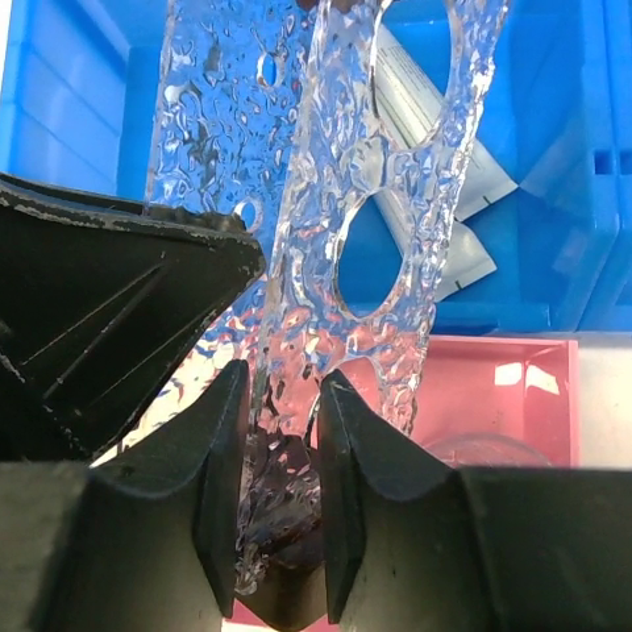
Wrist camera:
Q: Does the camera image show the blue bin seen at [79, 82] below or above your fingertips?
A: above
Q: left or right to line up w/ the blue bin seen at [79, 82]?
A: left
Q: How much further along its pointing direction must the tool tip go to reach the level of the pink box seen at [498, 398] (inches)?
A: 3.2 inches
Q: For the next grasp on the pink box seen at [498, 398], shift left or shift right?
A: right
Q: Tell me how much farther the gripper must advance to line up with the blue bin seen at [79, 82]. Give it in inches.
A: 9.8 inches
